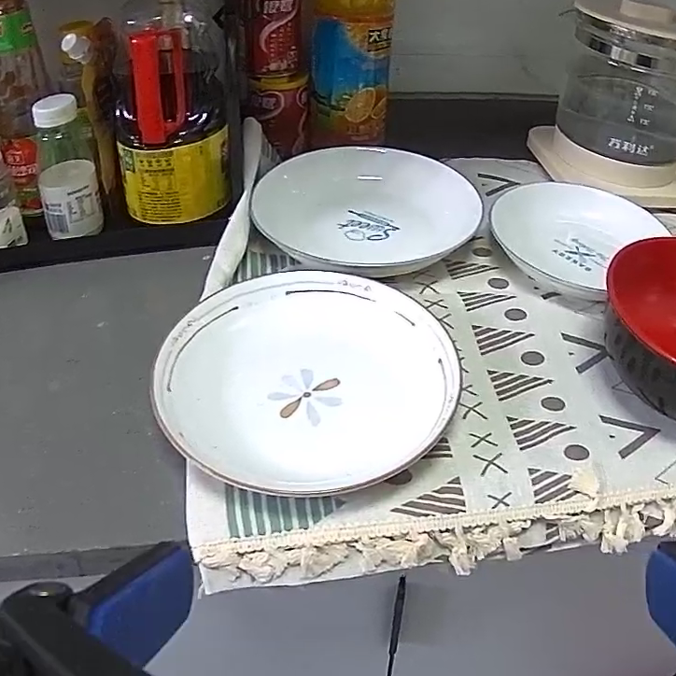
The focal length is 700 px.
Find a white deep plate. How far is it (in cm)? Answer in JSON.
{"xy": [291, 385], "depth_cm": 46.2}
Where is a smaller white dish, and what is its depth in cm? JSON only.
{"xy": [561, 232], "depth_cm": 62.7}
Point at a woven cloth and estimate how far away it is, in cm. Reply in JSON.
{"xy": [546, 457], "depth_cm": 44.3}
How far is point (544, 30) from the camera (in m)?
0.723
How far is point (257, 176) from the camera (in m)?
0.595
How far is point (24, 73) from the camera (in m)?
0.478
